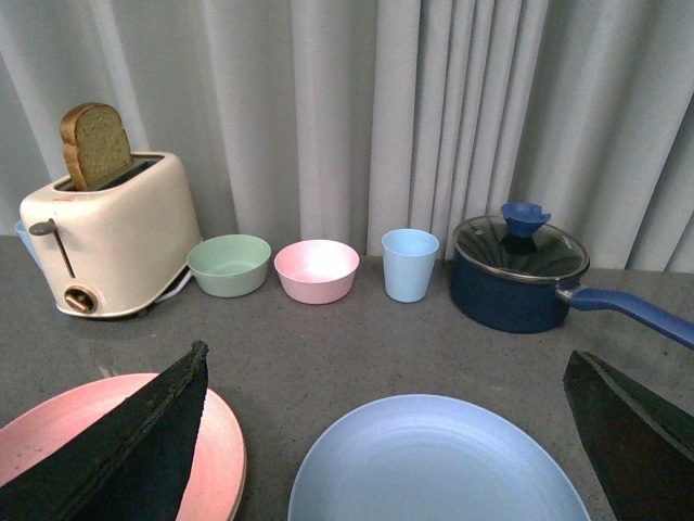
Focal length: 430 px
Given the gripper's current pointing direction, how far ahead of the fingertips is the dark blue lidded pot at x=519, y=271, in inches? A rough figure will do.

14 in

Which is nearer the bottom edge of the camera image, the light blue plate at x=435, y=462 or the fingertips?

the light blue plate at x=435, y=462

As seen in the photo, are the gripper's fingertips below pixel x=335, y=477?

no

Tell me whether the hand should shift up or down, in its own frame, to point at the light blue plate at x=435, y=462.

down

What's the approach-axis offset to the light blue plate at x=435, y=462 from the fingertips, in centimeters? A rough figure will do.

16 cm

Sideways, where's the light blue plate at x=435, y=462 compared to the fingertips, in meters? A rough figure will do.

0.07 m to the right

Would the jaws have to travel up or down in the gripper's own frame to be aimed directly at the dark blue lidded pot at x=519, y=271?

down

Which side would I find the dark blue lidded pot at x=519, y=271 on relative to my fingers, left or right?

right

